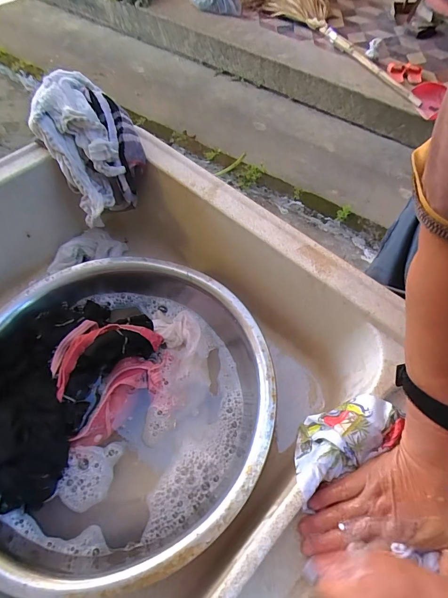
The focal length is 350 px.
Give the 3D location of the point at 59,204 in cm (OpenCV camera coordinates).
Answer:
(-28.1, -16.2, 59.4)

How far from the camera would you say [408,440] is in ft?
1.096

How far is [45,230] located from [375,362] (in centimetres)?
55.3

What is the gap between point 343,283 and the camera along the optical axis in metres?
0.415

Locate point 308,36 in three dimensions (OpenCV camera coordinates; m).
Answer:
(0.545, -1.704, 2.255)

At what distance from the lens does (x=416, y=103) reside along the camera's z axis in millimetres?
1947

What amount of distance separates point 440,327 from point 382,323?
0.133m

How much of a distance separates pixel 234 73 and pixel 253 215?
2361 millimetres

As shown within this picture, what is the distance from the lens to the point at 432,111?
1914 millimetres

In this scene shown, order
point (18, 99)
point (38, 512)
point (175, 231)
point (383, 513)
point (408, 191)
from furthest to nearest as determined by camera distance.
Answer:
point (18, 99) > point (408, 191) > point (175, 231) > point (38, 512) > point (383, 513)

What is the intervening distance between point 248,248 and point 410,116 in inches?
80.95

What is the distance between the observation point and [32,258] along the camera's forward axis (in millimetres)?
604

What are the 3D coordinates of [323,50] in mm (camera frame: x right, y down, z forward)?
(617, -1540, 2158)

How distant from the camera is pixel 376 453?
1.177 ft

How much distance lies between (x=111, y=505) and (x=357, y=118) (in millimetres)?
2321

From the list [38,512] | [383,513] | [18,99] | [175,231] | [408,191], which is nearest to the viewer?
[383,513]

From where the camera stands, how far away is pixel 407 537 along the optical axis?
0.317 metres

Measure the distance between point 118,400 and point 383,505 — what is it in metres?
0.346

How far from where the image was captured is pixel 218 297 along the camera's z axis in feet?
1.688

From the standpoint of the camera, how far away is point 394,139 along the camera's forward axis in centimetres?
204.2

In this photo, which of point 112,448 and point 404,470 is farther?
point 112,448

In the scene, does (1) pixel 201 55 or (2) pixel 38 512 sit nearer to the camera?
(2) pixel 38 512
